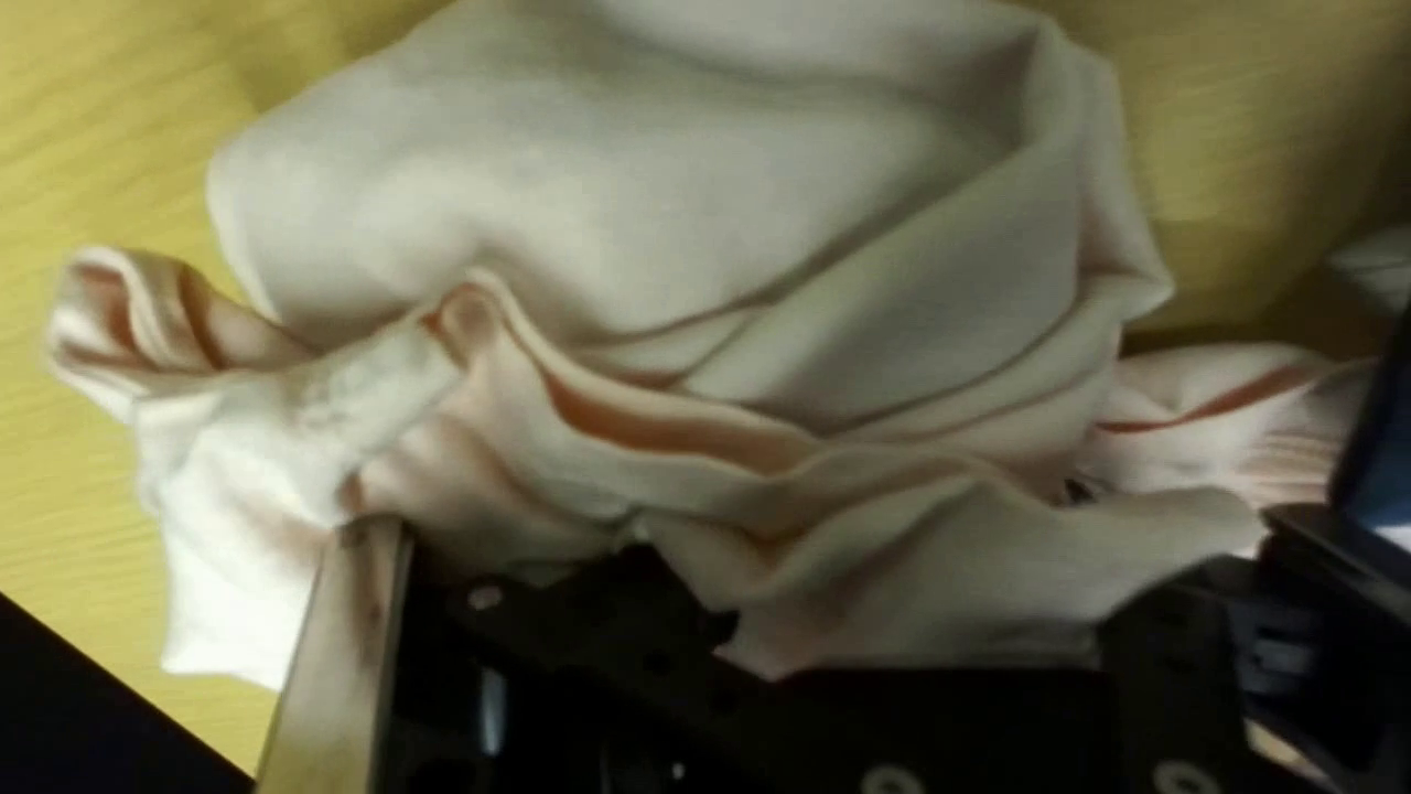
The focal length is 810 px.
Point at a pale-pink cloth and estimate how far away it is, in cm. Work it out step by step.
Location: (698, 263)
Edges: (51, 351), (1120, 325)
Size in pixels = sqrt((1120 - 51)^2 + (351 - 325)^2) = 1069 px
Real size ≈ 16.4 cm
Distance from the camera = focal length * real size / size in pixels = 810 * 16.4 / 1069 = 12.4 cm
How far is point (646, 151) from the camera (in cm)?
11.7
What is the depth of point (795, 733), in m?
0.076
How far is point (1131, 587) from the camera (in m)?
0.098
